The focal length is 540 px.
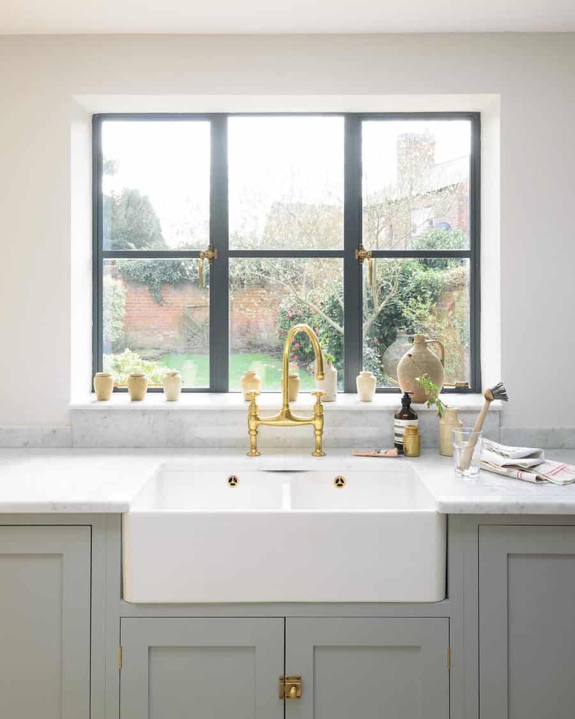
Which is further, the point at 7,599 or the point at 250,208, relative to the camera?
the point at 250,208

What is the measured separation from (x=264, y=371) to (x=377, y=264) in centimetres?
69

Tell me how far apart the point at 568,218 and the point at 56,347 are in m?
2.10

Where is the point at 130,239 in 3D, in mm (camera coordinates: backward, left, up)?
(-2412, 700, 533)

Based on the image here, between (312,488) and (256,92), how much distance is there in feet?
5.11

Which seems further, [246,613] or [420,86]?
[420,86]

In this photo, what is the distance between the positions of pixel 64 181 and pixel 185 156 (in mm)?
534

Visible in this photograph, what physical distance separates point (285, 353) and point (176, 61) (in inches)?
49.4

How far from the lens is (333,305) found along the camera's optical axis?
2400 millimetres

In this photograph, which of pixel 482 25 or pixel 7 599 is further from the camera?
pixel 482 25

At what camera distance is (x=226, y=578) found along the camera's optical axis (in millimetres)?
1485

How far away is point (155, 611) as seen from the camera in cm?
149

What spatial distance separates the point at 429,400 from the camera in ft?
6.82

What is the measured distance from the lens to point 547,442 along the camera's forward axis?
7.06ft

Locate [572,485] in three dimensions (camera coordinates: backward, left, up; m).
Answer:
(-1.64, -0.86, -0.38)

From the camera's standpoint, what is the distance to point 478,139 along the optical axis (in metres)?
2.38

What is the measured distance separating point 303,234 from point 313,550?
140 cm

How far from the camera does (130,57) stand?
216cm

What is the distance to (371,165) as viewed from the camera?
240cm

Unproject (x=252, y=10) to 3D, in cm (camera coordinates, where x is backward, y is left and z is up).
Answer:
(-198, 13, 128)

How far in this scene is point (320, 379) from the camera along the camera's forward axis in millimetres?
2068
